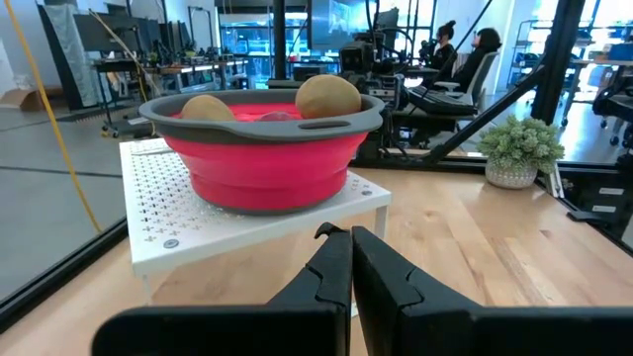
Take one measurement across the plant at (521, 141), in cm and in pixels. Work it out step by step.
True span ≈ 10.2 cm
Opposite edges: (517, 170), (526, 118)
Apparent span = √((526 - 517)² + (170 - 118)²) = 53 px
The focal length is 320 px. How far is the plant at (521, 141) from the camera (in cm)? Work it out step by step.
Depth = focal length · true span / apparent span = 320 · 10.2 / 53 = 61.6 cm
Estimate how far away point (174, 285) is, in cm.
37.4
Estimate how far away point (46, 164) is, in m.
3.23
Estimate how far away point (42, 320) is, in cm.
32.4
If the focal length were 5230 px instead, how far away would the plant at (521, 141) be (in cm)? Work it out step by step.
Depth = focal length · true span / apparent span = 5230 · 10.2 / 53 = 1006.5 cm
